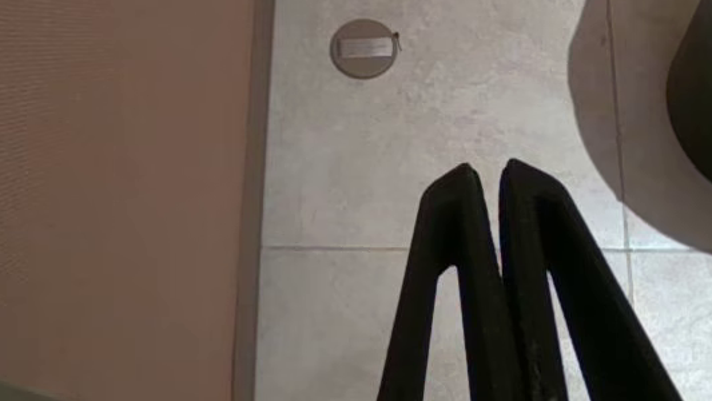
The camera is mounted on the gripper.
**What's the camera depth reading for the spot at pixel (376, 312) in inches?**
27.8

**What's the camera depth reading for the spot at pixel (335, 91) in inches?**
30.7

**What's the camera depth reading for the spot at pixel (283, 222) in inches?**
28.8

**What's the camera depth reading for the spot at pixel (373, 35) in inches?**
31.7

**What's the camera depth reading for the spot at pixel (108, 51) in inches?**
15.5

